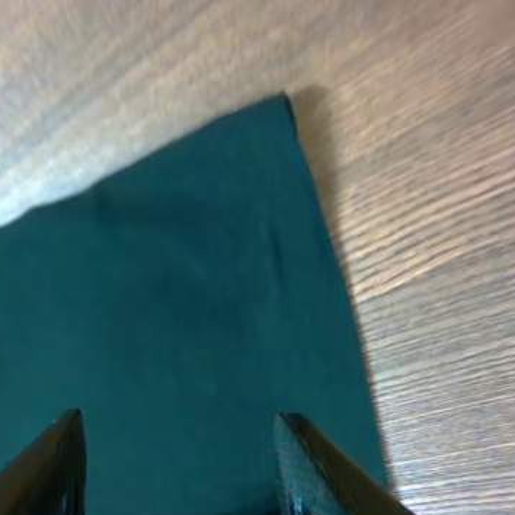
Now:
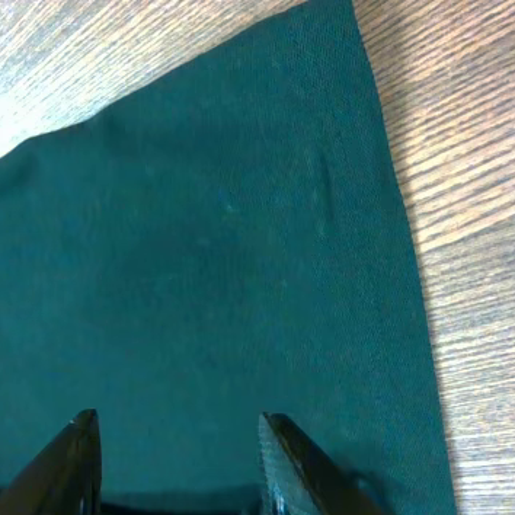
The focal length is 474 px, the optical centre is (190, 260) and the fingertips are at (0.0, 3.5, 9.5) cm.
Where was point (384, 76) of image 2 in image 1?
[319, 160]
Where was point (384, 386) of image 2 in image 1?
[332, 421]
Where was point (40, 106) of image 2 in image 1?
[43, 179]
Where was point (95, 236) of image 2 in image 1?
[87, 290]
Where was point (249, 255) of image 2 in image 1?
[217, 309]
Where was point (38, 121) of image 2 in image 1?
[41, 191]
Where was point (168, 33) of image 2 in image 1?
[149, 122]
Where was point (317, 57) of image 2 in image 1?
[264, 148]
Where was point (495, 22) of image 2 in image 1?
[399, 121]
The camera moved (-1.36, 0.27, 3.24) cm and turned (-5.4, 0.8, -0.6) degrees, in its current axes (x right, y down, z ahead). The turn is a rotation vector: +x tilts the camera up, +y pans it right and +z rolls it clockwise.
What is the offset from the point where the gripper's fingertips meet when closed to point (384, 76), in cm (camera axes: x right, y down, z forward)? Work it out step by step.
Same point in image 1: (319, 160)
Lens distortion: small
Corrected for the turn = (319, 160) rotated by (5.4, -0.8, 0.6) degrees = (316, 114)
Parallax in x = 316 − 384 = -68 px
Pixels from centre = 316 − 190 = 126 px
Depth = (focal length × move right − pixels from centre × move ahead) ÷ parallax = (474 × (-1.36) − 126 × 3.24) ÷ (-68) = (-644.64 − 408.24) ÷ (-68) = -1052.88 ÷ (-68) = 15.5 cm
Right of the camera = (x − centre x) × depth ÷ focal length = (384 − 190) × 15.5 ÷ 474 = 6.3 cm
Down from the camera = (y − centre y) × depth ÷ focal length = (76 − 260) × 15.5 ÷ 474 = -6.0 cm
Offset = (right, down, depth) − fingertips = (6.3, -6.0, 15.5) − (0.0, 3.5, 9.5) = (6.3, -9.5, 6.0) cm
Is that point where the fingertips would close? no
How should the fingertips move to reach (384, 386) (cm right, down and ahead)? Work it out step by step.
Same point in image 1: (332, 421)
Lens distortion: small
Corrected for the turn = (332, 421) rotated by (5.4, -0.8, 0.6) degrees = (320, 373)
Parallax in x = 320 − 384 = -64 px
Pixels from centre = 320 − 190 = 130 px
Depth = (focal length × move right − pixels from centre × move ahead) ÷ parallax = (474 × (-1.36) − 130 × 3.24) ÷ (-64) = (-644.64 − 421.2) ÷ (-64) = -1065.84 ÷ (-64) = 16.7 cm
Right of the camera = (x − centre x) × depth ÷ focal length = (384 − 190) × 16.7 ÷ 474 = 6.8 cm
Down from the camera = (y − centre y) × depth ÷ focal length = (386 − 260) × 16.7 ÷ 474 = 4.4 cm
Offset = (right, down, depth) − fingertips = (6.8, 4.4, 16.7) − (0.0, 3.5, 9.5) = (6.8, 0.9, 7.2) cm
Is that point where the fingertips would close? no
